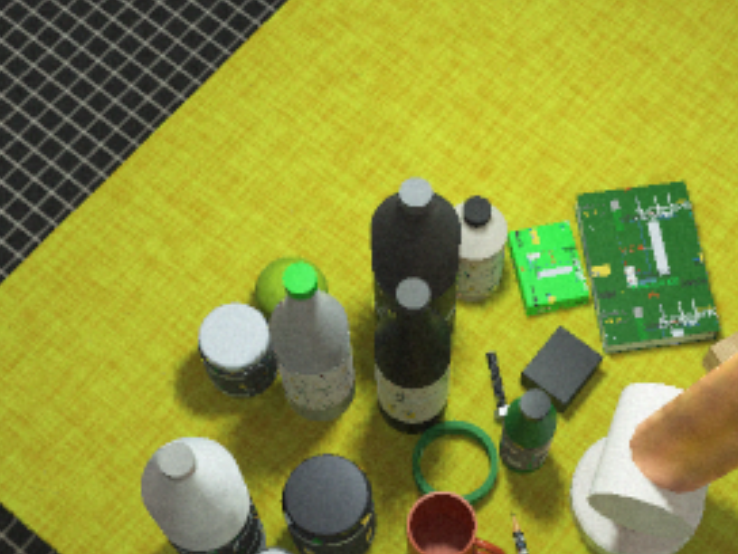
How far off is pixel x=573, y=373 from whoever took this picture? Around 149 cm.
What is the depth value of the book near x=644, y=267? The book near x=644, y=267 sits about 154 cm away.
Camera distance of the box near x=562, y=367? Close to 149 cm.
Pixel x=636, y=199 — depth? That's 158 cm.
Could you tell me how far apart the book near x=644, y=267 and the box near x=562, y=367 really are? Best guess: 16 cm.
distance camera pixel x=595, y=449 It's roughly 145 cm from the lens.
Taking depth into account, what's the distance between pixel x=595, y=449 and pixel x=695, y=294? Best guess: 22 cm.
